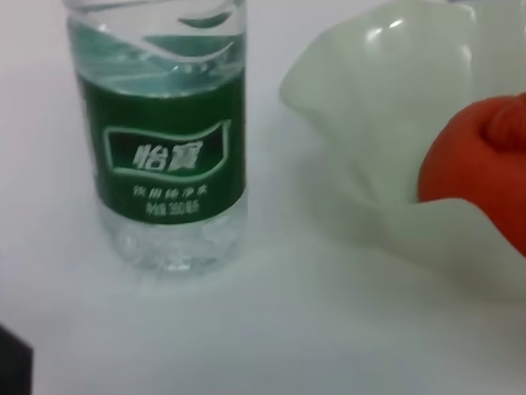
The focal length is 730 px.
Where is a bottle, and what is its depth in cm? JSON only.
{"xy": [157, 35], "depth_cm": 22.9}
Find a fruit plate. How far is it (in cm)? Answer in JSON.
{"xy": [383, 78], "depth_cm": 37.5}
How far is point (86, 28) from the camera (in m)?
0.232
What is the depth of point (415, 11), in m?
0.386
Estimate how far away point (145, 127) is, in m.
0.246
